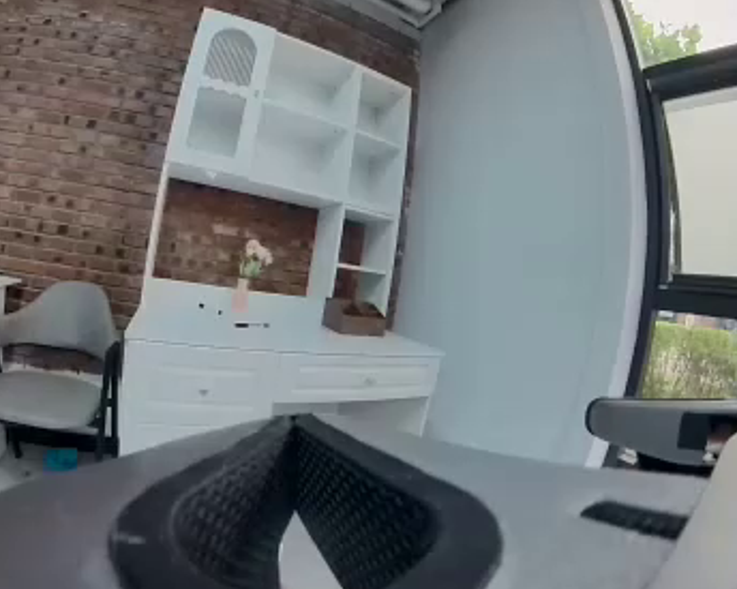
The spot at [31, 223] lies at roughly 83.5 centimeters from the camera.
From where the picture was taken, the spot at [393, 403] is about 134.8 centimeters away.
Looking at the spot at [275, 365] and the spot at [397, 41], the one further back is the spot at [397, 41].
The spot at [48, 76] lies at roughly 74.7 centimeters from the camera.
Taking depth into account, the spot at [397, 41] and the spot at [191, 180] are 162.8 centimeters apart.
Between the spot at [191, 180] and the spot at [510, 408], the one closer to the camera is the spot at [191, 180].
